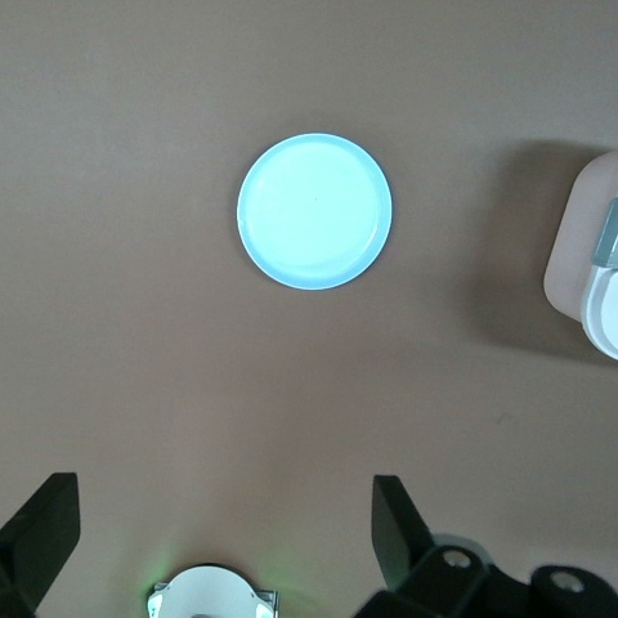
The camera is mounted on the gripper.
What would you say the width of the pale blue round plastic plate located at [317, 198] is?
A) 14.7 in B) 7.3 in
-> B
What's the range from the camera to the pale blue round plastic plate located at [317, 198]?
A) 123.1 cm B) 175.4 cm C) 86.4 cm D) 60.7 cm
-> D
